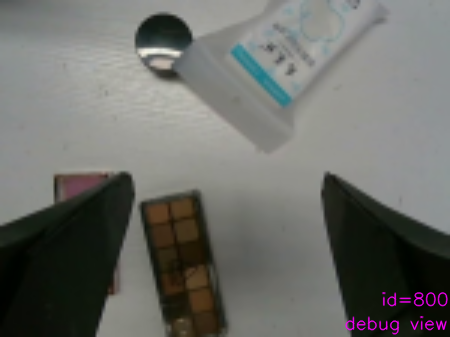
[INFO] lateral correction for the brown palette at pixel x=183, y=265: 0.045 m left
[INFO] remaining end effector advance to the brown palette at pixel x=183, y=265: 0.028 m
